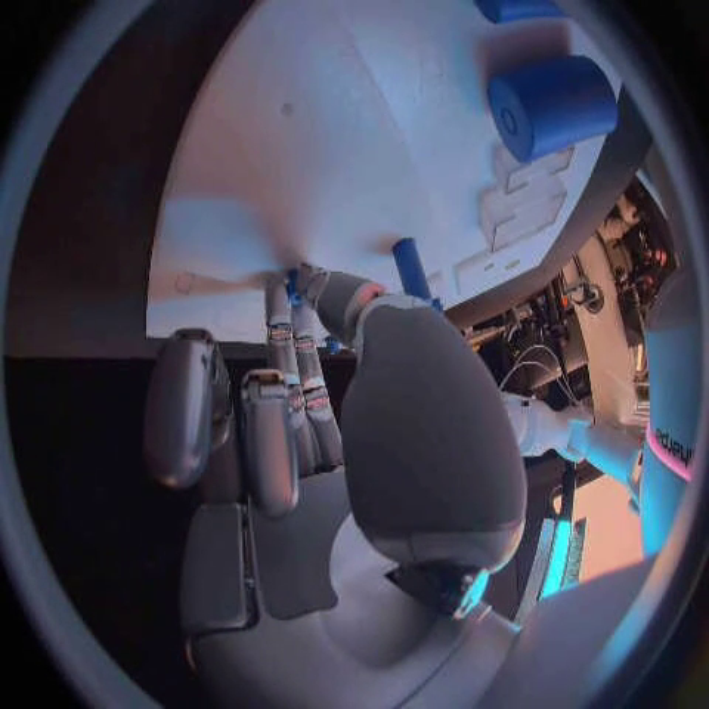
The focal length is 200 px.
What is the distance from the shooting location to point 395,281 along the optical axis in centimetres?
18.7

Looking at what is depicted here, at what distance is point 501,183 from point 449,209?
1.51 inches

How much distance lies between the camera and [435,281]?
0.678 feet

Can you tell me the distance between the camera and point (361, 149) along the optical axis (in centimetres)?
6.9

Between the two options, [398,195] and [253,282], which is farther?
[253,282]

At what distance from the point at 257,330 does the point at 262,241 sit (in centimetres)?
11.8

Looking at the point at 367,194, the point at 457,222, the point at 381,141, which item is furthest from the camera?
the point at 457,222

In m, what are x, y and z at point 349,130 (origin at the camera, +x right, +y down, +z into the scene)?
(0.000, -0.072, 0.060)

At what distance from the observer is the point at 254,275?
4.87 inches

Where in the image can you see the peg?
(412, 269)

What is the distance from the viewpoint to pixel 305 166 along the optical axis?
0.07 meters

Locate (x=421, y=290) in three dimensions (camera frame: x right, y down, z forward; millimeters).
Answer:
(43, -30, 110)

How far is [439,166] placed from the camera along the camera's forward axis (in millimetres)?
81

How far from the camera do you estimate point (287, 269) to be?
0.13m

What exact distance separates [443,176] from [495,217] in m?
0.05

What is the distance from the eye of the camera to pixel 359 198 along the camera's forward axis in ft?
0.31

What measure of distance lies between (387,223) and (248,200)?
0.08 m

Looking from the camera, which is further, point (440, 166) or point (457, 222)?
point (457, 222)
